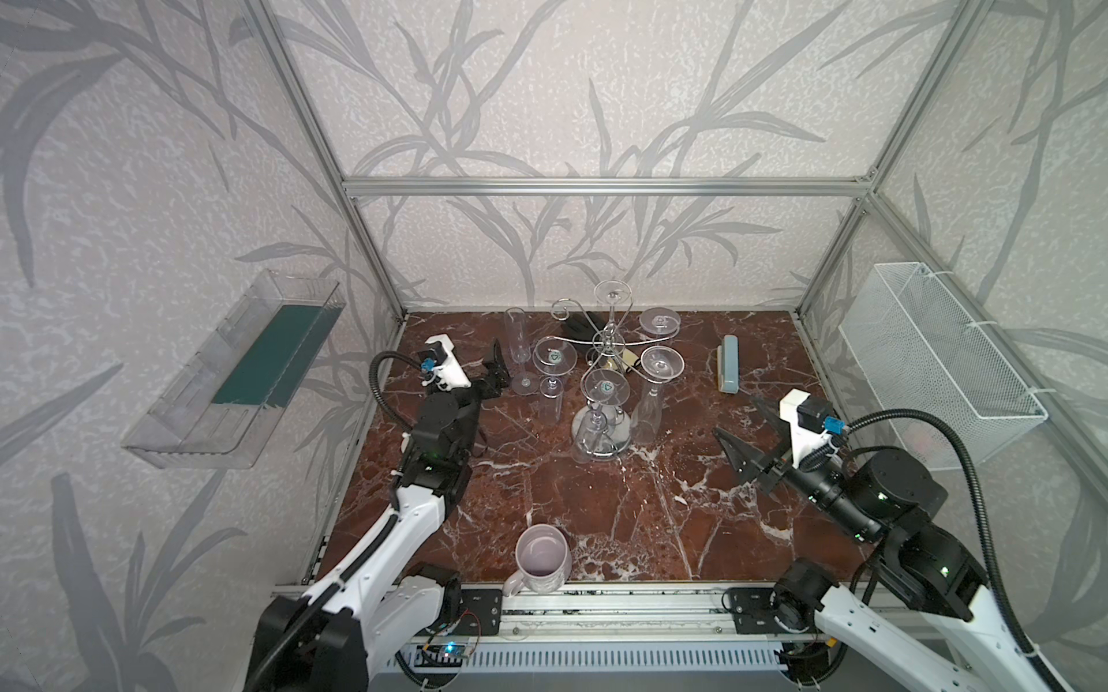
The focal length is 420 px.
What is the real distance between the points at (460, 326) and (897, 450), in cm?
103.4
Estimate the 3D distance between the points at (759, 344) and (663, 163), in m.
0.55
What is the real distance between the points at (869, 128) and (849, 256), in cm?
30.9
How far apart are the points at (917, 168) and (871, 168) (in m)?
0.10
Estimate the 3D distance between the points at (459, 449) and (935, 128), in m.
1.06
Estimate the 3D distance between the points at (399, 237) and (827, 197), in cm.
105.7
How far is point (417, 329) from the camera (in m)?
1.21
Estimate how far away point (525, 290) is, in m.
1.23
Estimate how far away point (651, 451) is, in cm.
95.7
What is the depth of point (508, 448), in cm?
96.2
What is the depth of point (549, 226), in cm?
107.7
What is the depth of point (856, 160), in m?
0.94
